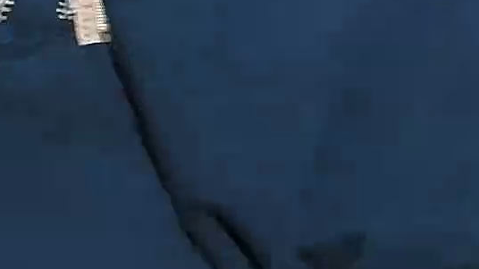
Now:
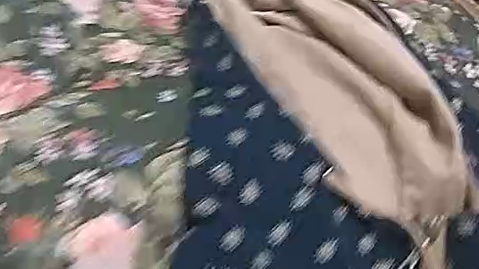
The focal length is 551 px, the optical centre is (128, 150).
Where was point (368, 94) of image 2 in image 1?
out of view
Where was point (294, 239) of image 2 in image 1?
out of view
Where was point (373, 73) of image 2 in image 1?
out of view
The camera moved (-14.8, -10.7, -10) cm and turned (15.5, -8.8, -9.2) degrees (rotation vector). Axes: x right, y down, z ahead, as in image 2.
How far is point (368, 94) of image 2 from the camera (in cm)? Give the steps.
Same point in image 1: out of view, so can't triangulate
Estimated depth ~ 33.8 cm
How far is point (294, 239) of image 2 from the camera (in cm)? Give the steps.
Same point in image 1: out of view, so can't triangulate
Estimated depth ~ 29.0 cm
